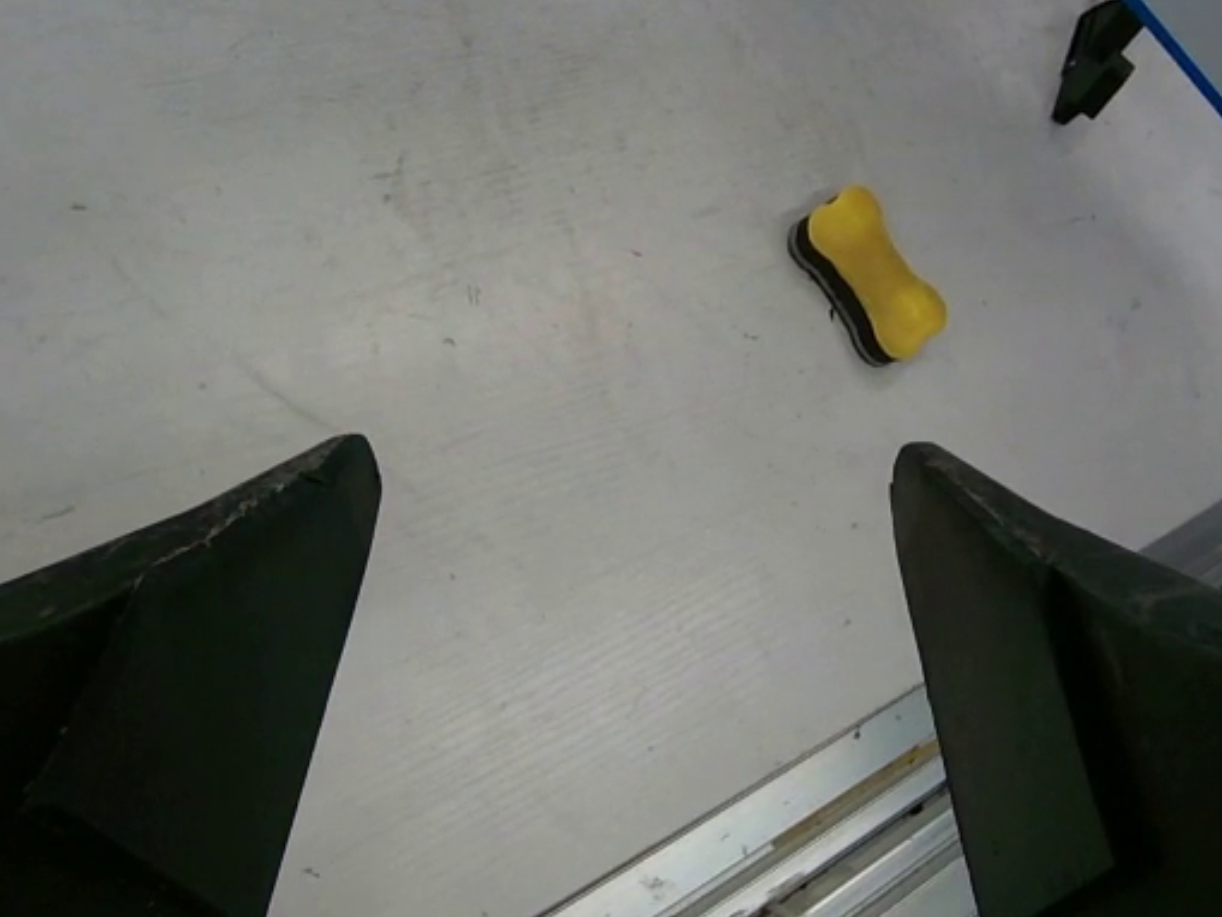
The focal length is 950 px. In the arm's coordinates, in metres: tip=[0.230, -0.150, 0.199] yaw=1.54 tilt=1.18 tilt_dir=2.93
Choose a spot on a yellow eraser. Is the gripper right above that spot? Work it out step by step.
Yellow eraser: at (875, 274)
Going straight down, the gripper lands at: (420, 532)
Offset right in the image ≈ 0.171 m
Offset up in the image ≈ 0.108 m
Image right, in the arm's axes = (cos(yaw), sin(yaw)) = (cos(1.54), sin(1.54)) = (0.031, 1.000)
Image up, in the arm's axes = (-sin(yaw), cos(yaw)) = (-1.000, 0.031)
Move = offset right × image right + offset up × image up = 0.171 × (0.031, 1.000) + 0.108 × (-1.000, 0.031) = (-0.103, 0.174) m
Target = tip + move = (0.230, -0.150) + (-0.103, 0.174) = (0.127, 0.024) m
Distance to move = √((-0.103)² + 0.174²) = 0.202 m
Lined up (within 0.02 m)? 0.202 ≥ 0.02, so no
